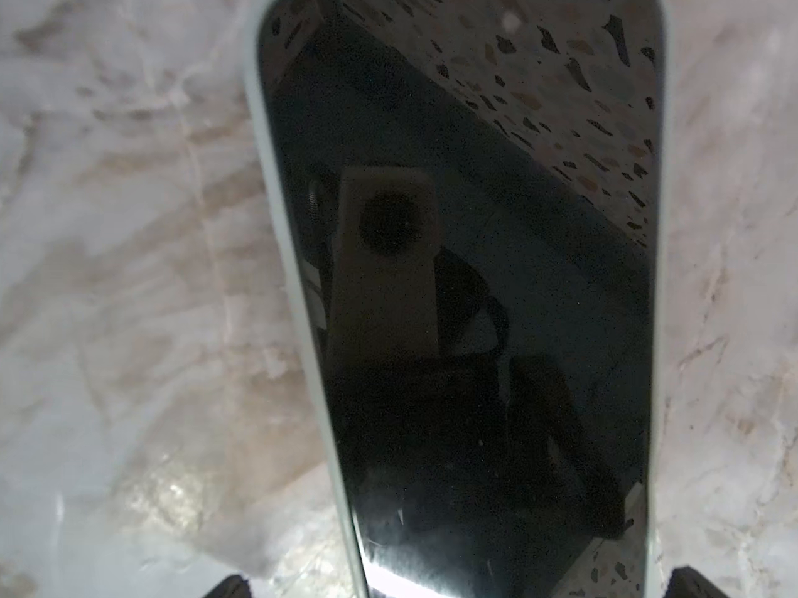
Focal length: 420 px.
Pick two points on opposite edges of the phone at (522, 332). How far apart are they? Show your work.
Actual size ≈ 7.5 cm
Edges: (298, 332), (662, 332)
Size in the image = 662 − 298 = 364 px
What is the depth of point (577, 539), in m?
0.10
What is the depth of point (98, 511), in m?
0.09
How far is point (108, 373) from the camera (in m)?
0.09
